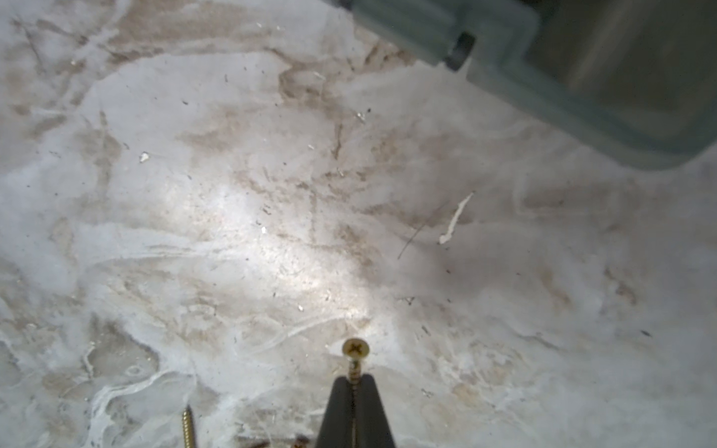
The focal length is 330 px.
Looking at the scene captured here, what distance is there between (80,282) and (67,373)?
4.9 cm

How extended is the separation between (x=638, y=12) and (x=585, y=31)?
0.012 meters

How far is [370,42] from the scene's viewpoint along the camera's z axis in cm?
9.7

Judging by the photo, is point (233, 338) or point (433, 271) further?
point (233, 338)

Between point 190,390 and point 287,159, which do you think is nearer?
point 287,159

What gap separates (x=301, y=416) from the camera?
0.147 metres

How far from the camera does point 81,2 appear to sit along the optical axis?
10.3 centimetres

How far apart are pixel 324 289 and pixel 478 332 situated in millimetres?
57

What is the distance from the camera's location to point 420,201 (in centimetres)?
11.1

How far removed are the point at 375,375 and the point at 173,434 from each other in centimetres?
10.2

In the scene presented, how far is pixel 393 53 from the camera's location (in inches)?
3.83

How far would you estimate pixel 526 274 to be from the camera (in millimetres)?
114

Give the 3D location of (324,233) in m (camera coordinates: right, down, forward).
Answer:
(-0.012, 0.003, 0.119)

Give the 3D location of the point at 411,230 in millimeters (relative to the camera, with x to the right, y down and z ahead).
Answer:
(18, 2, 114)

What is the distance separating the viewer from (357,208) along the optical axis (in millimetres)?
114

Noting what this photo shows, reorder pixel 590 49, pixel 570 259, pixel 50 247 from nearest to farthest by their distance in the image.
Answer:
pixel 590 49 < pixel 570 259 < pixel 50 247

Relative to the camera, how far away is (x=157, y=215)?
125 millimetres

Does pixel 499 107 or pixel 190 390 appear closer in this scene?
pixel 499 107

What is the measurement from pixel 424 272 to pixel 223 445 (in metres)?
0.122

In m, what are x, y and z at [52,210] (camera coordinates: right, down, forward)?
(-0.120, -0.005, 0.130)

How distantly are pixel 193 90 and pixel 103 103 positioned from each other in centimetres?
3.5

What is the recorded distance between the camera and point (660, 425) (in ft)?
0.415

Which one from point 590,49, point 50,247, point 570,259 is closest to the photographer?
point 590,49
